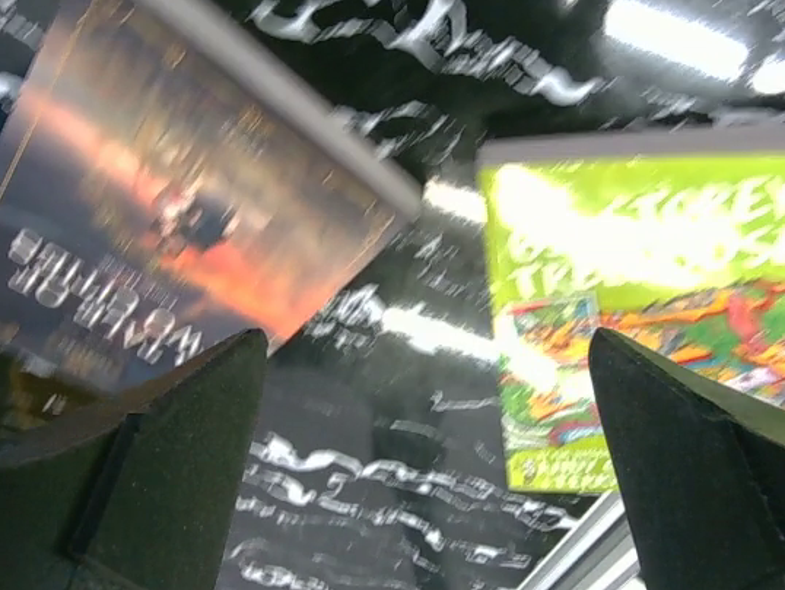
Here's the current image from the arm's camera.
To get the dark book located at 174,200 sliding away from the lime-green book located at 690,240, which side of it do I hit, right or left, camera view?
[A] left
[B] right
[B]
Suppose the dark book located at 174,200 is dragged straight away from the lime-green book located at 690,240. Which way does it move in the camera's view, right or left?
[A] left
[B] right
[A]
